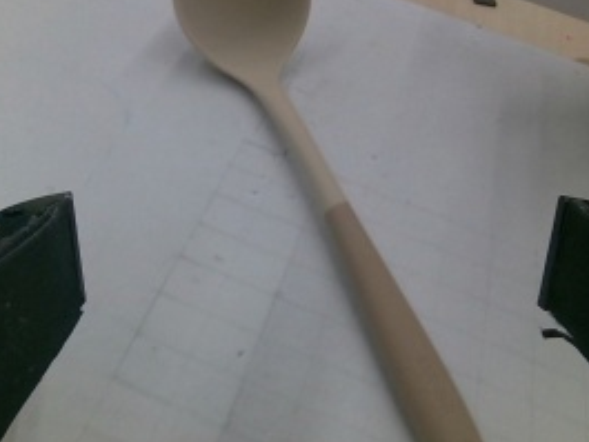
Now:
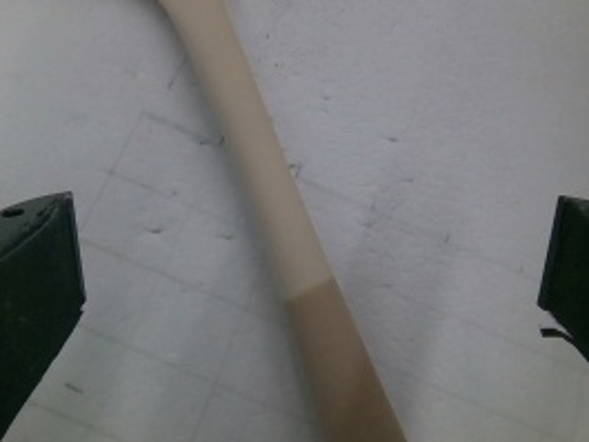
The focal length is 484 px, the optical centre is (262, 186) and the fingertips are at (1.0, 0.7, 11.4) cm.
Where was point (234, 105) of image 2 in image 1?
[291, 137]
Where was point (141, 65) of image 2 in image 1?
[240, 121]
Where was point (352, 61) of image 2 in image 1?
[350, 121]
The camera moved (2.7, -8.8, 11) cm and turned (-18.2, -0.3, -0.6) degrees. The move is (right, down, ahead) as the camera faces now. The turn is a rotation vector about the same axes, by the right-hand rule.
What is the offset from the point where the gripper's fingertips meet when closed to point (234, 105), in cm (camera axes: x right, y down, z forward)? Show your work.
Same point in image 1: (291, 137)
Lens distortion: small
With the camera's turn undone = (291, 137) rotated by (18.2, 0.3, 0.6) degrees = (298, -29)
Shift in y = -29 - 105 = -134 px
Pixels from centre = -29 - 186 = -215 px
Depth = (focal length · move down - pixels from centre · move ahead) / shift = (484 · (-8.8) - (-215) · 11) / (-134) = (-4259.2 - (-2365)) / (-134) = -1894.2 / (-134) = 14.1 cm
Right of the camera = (x - centre x) · depth / focal length = (234 - 262) · 14.1 / 484 = -0.8 cm
Down from the camera = (y - centre y) · depth / focal length = (105 - 186) · 14.1 / 484 = -2.4 cm
From the fingertips = (right, down, depth) - fingertips = (-0.8, -2.4, 14.1) - (1.0, 0.7, 11.4) = (-1.8, -3.1, 2.7) cm
Between the fingers? no
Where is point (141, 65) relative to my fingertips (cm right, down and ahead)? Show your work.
Same point in image 1: (240, 121)
Lens distortion: small
With the camera's turn undone = (240, 121) rotated by (18.2, 0.3, 0.6) degrees = (242, -49)
Shift in y = -49 - 65 = -114 px
Pixels from centre = -49 - 186 = -235 px
Depth = (focal length · move down - pixels from centre · move ahead) / shift = (484 · (-8.8) - (-235) · 11) / (-114) = (-4259.2 - (-2585)) / (-114) = -1674.2 / (-114) = 14.7 cm
Right of the camera = (x - centre x) · depth / focal length = (141 - 262) · 14.7 / 484 = -3.7 cm
Down from the camera = (y - centre y) · depth / focal length = (65 - 186) · 14.7 / 484 = -3.7 cm
From the fingertips = (right, down, depth) - fingertips = (-3.7, -3.7, 14.7) - (1.0, 0.7, 11.4) = (-4.7, -4.4, 3.3) cm
Between the fingers? no
